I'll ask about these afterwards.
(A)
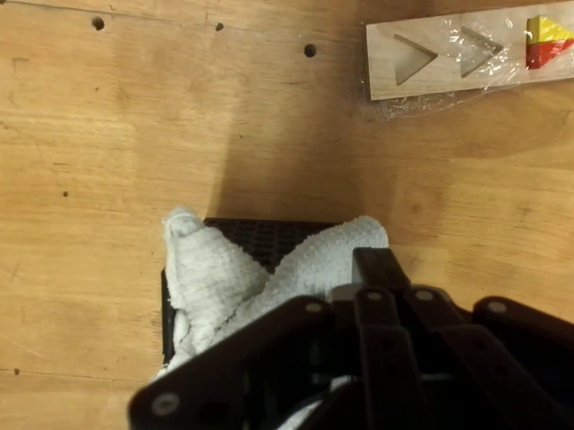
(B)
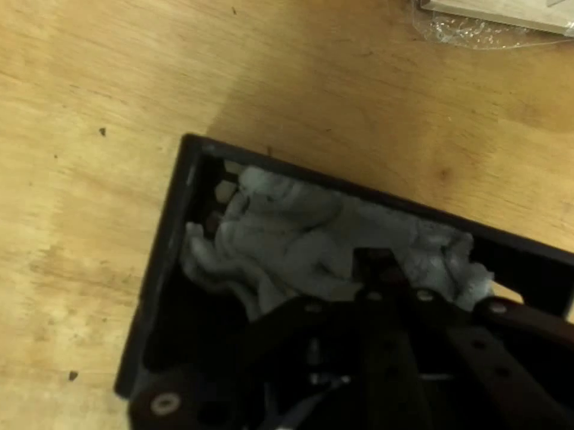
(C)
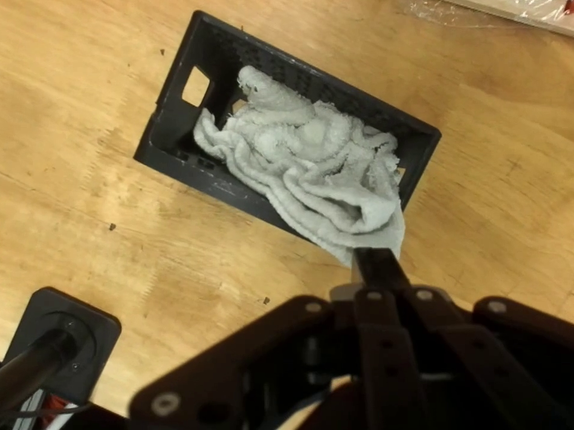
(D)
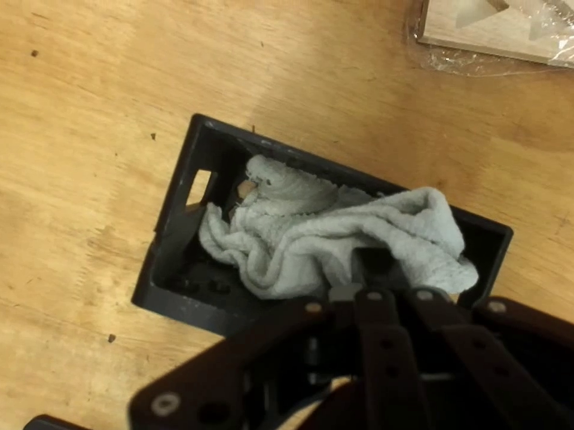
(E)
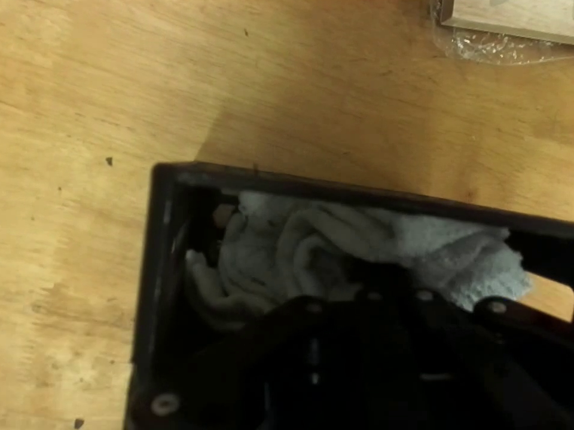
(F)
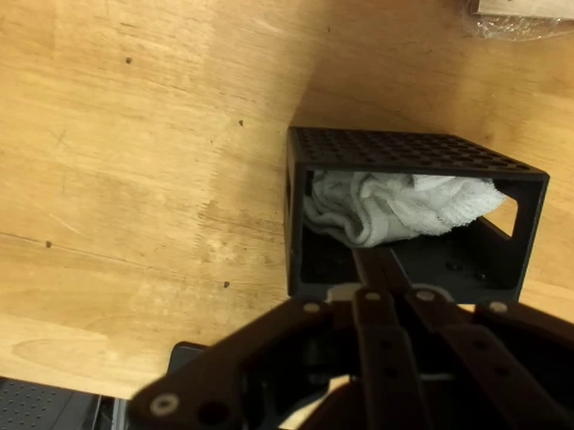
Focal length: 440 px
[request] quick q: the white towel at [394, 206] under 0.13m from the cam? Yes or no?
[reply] no
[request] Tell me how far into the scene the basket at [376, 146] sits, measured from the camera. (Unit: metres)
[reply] The basket at [376, 146] sits about 0.282m away.
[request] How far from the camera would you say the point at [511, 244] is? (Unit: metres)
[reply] It's about 0.257m away.
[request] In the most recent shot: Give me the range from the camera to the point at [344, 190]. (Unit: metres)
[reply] It's about 0.314m away.
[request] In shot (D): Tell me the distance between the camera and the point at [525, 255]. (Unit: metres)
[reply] Around 0.309m.
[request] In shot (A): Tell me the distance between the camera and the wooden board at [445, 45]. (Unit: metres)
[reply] Its depth is about 0.318m.
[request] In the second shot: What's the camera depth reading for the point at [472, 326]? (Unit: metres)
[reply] 0.103m or so.
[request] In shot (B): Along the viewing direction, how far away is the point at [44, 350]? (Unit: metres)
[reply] The depth is 0.254m.
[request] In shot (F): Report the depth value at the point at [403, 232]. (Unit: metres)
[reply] I'd estimate 0.298m.
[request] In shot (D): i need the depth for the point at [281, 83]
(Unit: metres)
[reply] It's 0.296m away.
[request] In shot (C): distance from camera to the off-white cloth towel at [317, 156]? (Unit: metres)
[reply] The off-white cloth towel at [317, 156] sits about 0.270m away.
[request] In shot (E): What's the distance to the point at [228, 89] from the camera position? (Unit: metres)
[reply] Around 0.227m.
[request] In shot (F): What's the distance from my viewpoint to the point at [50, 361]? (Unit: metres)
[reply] About 0.417m from the camera.
